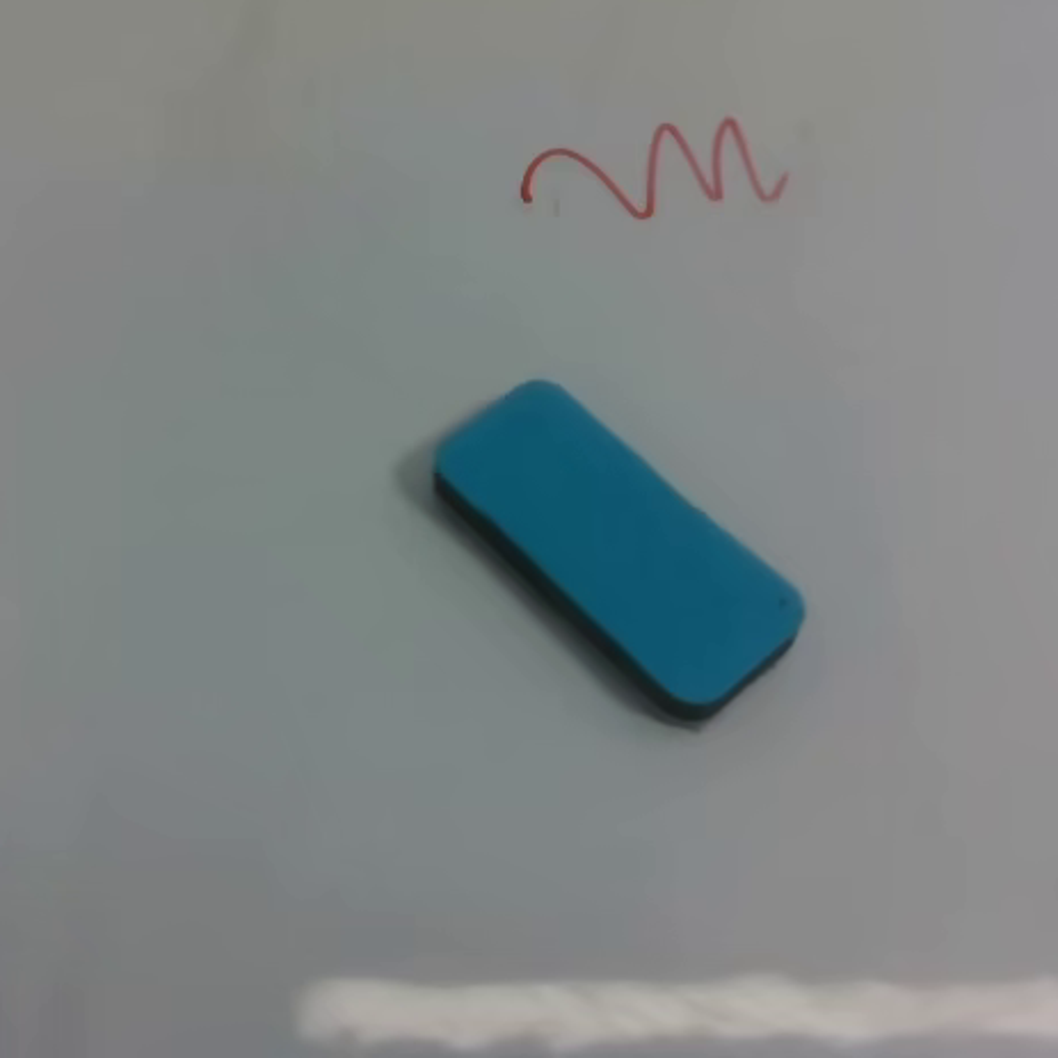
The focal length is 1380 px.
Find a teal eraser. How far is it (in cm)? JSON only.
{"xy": [620, 547], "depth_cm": 38.1}
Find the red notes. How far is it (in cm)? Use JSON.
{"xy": [652, 172], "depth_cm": 47.5}
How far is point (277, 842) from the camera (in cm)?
34.0
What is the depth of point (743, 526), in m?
0.402
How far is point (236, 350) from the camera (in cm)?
43.4
